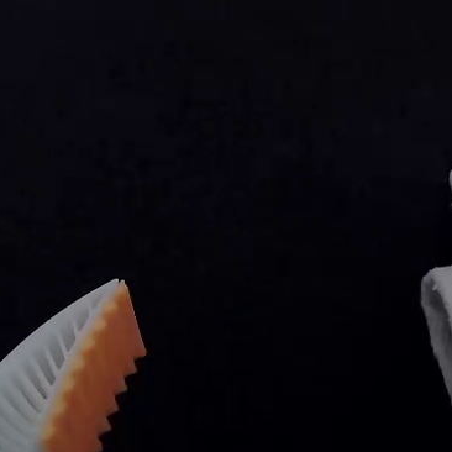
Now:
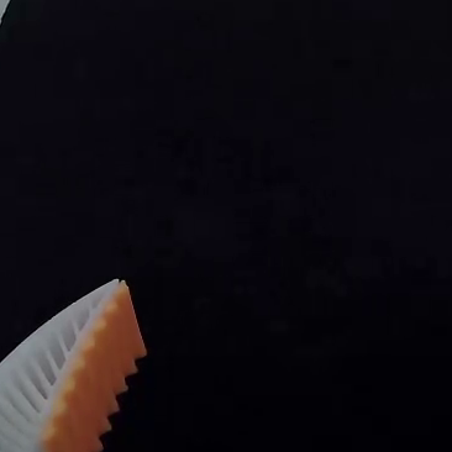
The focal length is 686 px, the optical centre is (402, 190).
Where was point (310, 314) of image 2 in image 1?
[231, 197]
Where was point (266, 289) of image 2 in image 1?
[186, 173]
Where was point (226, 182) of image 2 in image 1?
[150, 67]
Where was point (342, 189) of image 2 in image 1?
[268, 70]
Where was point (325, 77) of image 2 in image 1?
out of view
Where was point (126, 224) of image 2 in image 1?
[49, 115]
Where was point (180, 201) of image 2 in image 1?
[103, 89]
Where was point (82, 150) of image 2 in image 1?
[10, 47]
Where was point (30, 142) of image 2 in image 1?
out of view
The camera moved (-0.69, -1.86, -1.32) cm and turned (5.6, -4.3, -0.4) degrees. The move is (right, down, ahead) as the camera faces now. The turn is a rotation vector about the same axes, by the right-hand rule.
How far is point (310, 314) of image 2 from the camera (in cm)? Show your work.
In image 1: (231, 197)
Lens distortion: too large to triangulate
Estimated depth ≈ 21.8 cm
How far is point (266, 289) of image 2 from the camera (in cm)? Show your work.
In image 1: (186, 173)
Lens distortion: too large to triangulate
Estimated depth ≈ 22.2 cm
